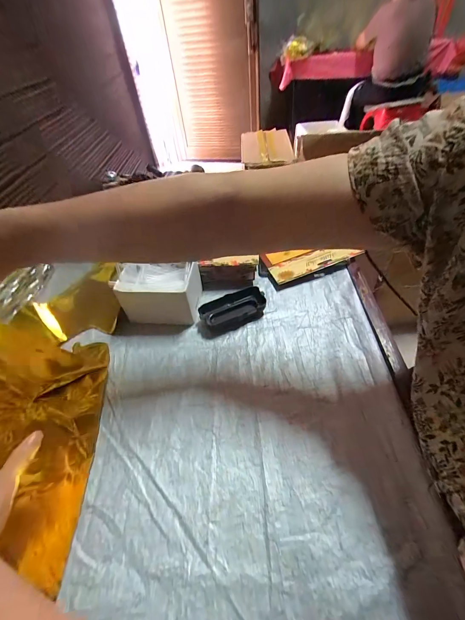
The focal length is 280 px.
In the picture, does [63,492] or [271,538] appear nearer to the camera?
[271,538]

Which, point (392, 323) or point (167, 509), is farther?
point (392, 323)

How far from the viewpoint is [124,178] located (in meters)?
0.957

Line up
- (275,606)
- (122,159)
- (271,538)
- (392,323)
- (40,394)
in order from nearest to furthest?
(275,606), (271,538), (40,394), (392,323), (122,159)

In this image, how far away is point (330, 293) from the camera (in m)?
0.484

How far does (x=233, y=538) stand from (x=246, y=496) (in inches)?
1.50

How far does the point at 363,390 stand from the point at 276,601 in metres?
0.236

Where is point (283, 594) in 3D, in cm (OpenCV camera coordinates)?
(4.6, 25.7, 24.9)

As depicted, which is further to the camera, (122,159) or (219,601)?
(122,159)

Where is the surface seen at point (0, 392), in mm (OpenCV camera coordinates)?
(-312, 111, 370)

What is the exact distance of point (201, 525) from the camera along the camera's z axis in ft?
0.950

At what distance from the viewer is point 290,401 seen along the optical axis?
1.206 ft

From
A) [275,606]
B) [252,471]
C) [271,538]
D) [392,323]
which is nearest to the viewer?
[275,606]

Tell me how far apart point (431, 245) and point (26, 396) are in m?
0.511

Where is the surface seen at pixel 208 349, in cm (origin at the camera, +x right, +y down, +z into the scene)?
(-3.7, 6.2, 43.2)

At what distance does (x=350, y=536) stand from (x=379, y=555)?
0.087ft

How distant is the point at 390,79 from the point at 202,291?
2583 mm

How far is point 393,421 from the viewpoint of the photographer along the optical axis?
0.344 metres

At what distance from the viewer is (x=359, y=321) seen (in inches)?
16.91

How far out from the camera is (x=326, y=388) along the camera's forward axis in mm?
374

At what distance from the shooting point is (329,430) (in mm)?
340

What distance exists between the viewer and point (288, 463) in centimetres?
31.9

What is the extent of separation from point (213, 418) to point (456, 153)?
1.151 feet
